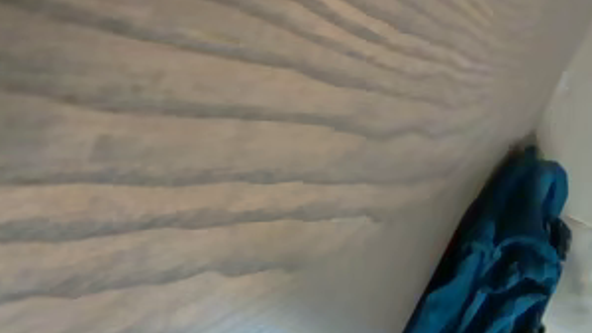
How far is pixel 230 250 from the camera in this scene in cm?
16.7

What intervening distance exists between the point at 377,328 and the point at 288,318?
9.80 inches

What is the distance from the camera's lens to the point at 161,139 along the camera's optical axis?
0.371 feet

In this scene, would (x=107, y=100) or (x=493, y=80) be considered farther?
(x=493, y=80)

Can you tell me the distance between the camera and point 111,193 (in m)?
0.108

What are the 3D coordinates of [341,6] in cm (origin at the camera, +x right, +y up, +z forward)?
(1.1, 3.8, 15.4)

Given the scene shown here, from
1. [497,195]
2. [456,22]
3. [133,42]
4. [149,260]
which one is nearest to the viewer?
[133,42]

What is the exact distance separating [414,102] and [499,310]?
44.4cm

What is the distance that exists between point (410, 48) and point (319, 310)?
128mm

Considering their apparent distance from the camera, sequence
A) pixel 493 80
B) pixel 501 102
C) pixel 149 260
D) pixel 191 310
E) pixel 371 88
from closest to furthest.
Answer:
1. pixel 149 260
2. pixel 191 310
3. pixel 371 88
4. pixel 493 80
5. pixel 501 102

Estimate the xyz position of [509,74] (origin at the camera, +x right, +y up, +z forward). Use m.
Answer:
(0.143, 0.063, 0.445)

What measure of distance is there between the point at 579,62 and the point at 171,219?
849 mm

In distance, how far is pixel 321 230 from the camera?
0.755 ft

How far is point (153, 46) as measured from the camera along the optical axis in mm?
99

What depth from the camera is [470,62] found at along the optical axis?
0.314m

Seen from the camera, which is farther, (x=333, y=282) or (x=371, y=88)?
(x=333, y=282)

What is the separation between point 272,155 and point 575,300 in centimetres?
84.0

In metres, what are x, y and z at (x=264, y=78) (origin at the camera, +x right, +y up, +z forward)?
(-0.007, 0.019, 0.136)

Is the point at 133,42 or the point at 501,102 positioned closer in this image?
the point at 133,42

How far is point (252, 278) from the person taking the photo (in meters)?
0.191

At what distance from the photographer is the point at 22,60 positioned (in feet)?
0.254

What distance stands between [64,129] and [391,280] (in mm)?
360

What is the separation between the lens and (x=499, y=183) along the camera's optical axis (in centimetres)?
70.1
